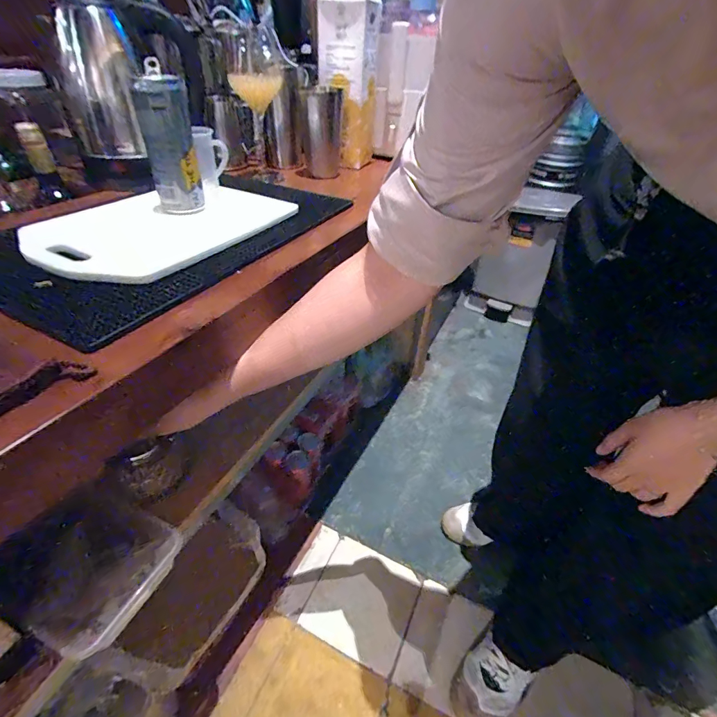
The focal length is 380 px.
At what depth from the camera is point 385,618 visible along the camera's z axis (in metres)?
0.765

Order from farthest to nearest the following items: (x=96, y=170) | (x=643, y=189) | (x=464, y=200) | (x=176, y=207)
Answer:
(x=96, y=170), (x=176, y=207), (x=643, y=189), (x=464, y=200)

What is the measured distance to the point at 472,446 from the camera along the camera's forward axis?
109.5 centimetres

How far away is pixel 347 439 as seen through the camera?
1069 millimetres

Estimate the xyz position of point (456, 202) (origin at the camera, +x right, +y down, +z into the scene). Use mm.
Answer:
(72, -114, 281)

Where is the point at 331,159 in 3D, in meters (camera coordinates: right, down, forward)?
(-0.051, -0.381, 0.734)

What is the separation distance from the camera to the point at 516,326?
1498 millimetres

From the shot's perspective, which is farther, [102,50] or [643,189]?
[102,50]

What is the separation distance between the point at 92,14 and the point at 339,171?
41.3 centimetres

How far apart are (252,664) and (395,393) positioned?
0.752 m

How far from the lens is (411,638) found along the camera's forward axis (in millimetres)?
736

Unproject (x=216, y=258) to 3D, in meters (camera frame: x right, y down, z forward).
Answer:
(-0.159, -0.112, 0.432)

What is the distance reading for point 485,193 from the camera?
0.912 feet

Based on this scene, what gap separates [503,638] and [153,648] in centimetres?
60.5

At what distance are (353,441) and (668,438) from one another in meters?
0.766

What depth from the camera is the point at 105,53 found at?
59.1cm

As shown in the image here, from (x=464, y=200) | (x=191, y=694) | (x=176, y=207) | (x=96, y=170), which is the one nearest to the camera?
(x=464, y=200)

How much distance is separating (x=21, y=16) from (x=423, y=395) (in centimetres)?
113.9

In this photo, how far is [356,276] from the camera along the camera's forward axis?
1.212ft

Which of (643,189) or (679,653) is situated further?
(679,653)

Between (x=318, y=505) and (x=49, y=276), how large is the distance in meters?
0.732

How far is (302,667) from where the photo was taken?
700 millimetres

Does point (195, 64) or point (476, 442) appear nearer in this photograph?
point (195, 64)
